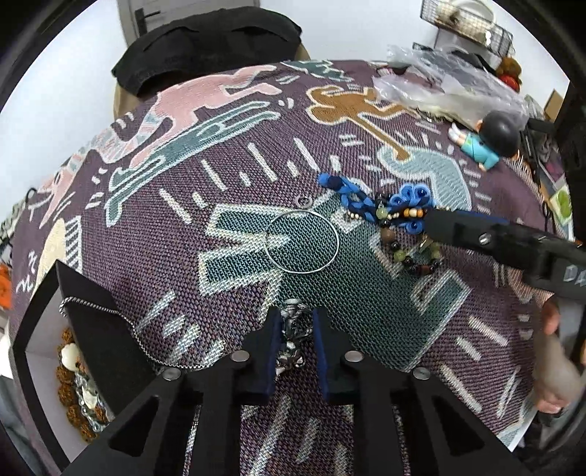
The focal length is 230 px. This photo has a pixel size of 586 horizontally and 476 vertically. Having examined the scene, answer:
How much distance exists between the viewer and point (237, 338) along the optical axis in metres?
0.122

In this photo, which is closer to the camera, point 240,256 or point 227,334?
point 227,334

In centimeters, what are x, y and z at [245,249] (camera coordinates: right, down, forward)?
(-3.3, -0.4, 14.8)

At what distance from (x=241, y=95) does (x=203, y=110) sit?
0.062 m

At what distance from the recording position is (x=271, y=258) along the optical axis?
0.145m

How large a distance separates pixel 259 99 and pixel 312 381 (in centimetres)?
32.0

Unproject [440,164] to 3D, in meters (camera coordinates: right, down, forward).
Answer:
(0.162, -0.100, 0.198)

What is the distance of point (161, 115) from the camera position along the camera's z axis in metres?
0.238

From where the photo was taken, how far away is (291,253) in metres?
0.148

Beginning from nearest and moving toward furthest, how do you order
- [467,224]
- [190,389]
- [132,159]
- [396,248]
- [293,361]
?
[190,389], [467,224], [293,361], [396,248], [132,159]

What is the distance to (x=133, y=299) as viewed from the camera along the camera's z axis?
130 millimetres

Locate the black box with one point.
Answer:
[88,330]

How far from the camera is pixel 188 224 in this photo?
0.519 ft

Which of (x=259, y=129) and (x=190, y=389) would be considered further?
(x=259, y=129)

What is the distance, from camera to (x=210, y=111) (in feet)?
0.791

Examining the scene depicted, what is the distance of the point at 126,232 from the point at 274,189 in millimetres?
134

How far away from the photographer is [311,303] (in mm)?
133

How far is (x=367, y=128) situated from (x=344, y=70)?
224mm
